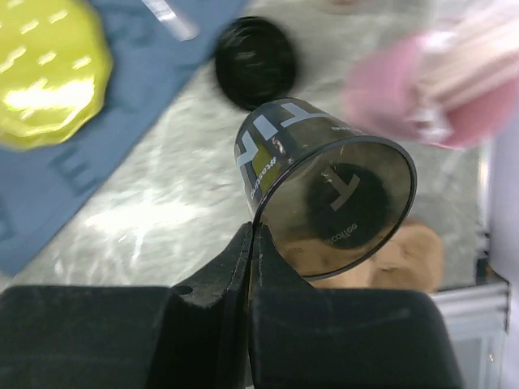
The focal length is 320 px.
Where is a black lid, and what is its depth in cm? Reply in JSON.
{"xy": [255, 58], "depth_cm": 31.7}
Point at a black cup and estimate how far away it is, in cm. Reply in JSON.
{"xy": [332, 188], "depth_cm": 20.3}
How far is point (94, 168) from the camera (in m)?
0.401
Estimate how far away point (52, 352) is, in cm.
3.0
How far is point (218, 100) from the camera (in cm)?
39.6
